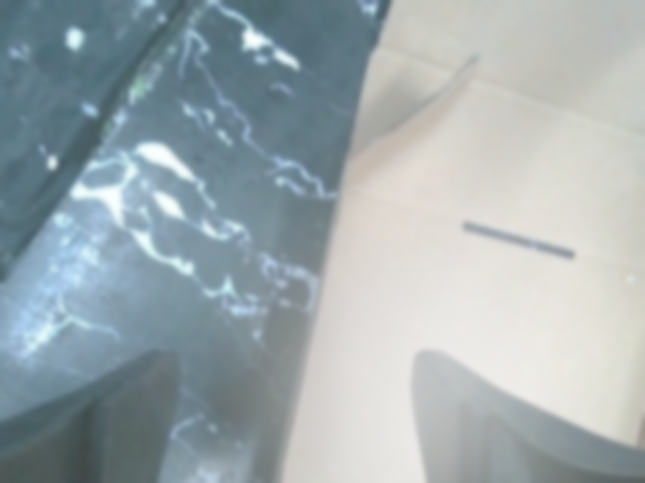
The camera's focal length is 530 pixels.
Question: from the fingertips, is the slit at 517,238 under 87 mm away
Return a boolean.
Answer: False

